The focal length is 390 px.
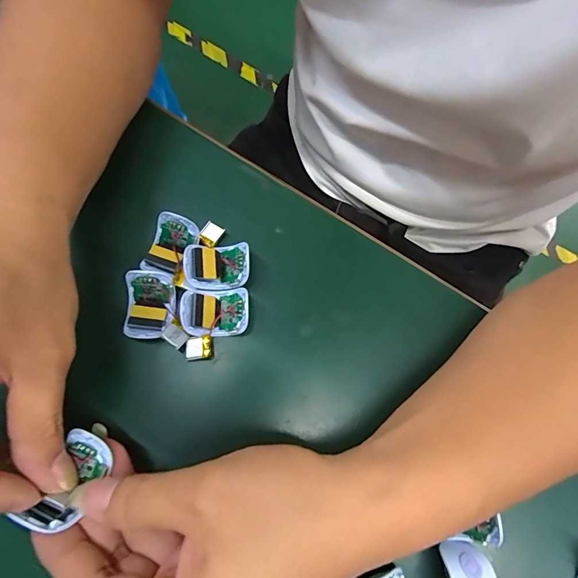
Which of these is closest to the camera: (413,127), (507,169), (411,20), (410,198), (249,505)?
(249,505)

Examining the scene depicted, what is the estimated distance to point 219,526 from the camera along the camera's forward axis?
14.2 cm

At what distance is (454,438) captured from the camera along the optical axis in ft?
0.568

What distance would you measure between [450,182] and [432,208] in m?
0.031

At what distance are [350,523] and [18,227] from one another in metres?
0.196

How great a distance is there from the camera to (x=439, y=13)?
215 millimetres

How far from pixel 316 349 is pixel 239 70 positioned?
113.6 cm

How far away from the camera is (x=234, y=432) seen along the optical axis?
1.321 ft

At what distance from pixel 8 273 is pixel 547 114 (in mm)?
263

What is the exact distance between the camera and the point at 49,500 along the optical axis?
172 millimetres

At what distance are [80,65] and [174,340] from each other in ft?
0.582

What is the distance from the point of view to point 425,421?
0.594 ft

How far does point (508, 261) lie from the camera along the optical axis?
0.431m

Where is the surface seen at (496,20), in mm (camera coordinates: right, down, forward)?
(106, -136, 198)

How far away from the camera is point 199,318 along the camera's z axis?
245mm

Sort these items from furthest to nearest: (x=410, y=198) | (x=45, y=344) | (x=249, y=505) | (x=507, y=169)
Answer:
(x=410, y=198) > (x=507, y=169) > (x=45, y=344) > (x=249, y=505)

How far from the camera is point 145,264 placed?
255 mm

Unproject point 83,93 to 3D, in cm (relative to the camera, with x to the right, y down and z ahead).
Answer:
(-12.3, -11.7, 23.3)

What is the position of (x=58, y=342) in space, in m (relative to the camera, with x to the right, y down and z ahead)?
(-0.105, 0.024, 0.177)

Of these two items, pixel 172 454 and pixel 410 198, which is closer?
pixel 410 198

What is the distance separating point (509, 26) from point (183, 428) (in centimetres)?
41.2

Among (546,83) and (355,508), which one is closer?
(355,508)

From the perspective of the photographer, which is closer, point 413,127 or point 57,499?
point 57,499
